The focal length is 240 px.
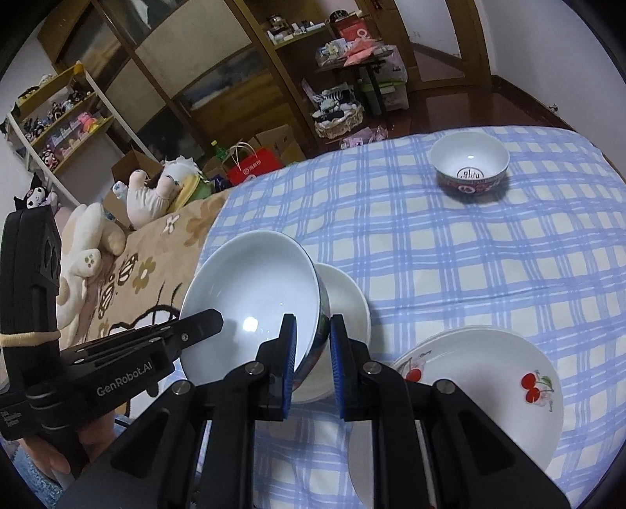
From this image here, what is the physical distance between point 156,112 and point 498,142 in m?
1.79

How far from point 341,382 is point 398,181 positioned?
0.32 meters

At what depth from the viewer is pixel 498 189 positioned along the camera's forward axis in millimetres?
245

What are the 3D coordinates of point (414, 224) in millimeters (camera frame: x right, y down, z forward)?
(125, -43, 275)

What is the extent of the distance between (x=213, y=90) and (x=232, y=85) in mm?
141

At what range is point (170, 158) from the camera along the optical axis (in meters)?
1.56

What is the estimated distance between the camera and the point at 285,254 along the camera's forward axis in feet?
0.51

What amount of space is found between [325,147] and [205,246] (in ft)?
3.35

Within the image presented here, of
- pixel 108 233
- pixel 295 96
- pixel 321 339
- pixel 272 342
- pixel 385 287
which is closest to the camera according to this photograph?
pixel 272 342

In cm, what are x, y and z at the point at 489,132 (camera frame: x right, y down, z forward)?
(31.4, -22.6, 29.7)

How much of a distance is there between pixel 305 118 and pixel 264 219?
3.522 feet

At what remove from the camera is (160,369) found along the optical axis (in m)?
0.09

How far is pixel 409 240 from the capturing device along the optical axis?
0.27 meters

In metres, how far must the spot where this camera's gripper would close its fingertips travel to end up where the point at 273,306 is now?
0.06

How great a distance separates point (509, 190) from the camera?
0.772ft

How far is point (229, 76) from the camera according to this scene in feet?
3.49

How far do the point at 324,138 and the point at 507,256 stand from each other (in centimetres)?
121.2

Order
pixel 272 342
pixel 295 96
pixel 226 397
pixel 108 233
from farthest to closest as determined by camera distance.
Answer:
pixel 295 96 → pixel 108 233 → pixel 272 342 → pixel 226 397

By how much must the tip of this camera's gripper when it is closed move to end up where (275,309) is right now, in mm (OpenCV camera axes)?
(-28, 1, 46)

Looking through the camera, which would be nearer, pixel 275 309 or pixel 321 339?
pixel 321 339

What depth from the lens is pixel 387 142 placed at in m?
0.40

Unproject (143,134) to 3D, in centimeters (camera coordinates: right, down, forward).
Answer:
(-124.9, -92.2, 127.4)

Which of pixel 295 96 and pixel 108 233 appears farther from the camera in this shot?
pixel 295 96

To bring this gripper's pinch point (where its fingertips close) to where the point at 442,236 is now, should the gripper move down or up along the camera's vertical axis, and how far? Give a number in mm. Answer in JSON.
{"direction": "up", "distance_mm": 63}

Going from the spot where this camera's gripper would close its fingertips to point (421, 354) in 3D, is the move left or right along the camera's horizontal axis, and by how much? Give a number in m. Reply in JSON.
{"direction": "right", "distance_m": 0.089}

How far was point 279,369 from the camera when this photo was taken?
0.08 metres

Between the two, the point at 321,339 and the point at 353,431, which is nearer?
the point at 321,339
